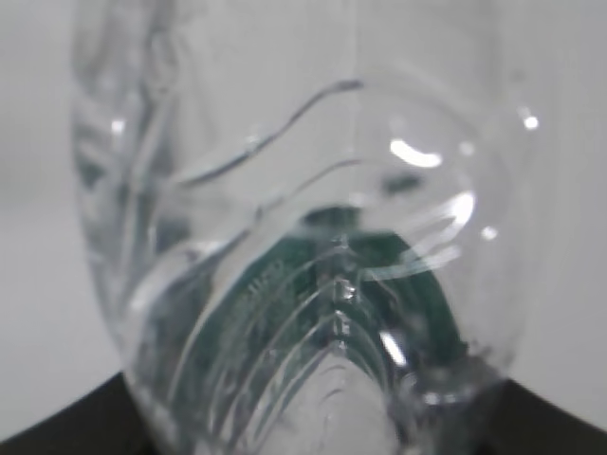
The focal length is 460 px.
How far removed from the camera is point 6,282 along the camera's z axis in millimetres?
312

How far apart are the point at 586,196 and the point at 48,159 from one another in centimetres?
38.7

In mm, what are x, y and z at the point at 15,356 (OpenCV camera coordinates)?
(-208, 105, 336)

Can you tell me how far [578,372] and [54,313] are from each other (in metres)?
0.401

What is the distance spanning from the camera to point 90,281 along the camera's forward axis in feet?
1.250

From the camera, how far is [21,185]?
301 millimetres

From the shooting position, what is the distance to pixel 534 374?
0.376 m

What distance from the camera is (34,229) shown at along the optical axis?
32.0 centimetres

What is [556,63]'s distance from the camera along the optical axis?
36.0 cm

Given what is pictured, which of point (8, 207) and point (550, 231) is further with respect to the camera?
point (550, 231)

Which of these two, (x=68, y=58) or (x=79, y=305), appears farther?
(x=79, y=305)

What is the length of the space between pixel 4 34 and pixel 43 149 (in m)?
0.074

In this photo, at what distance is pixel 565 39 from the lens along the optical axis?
0.356m

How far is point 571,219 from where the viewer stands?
1.180 feet

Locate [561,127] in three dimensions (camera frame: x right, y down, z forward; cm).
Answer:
(19.6, -6.4, 36.0)

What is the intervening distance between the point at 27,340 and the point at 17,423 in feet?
0.226

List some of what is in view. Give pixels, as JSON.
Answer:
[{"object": "green label", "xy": [378, 275]}, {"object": "bottle", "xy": [303, 236]}]
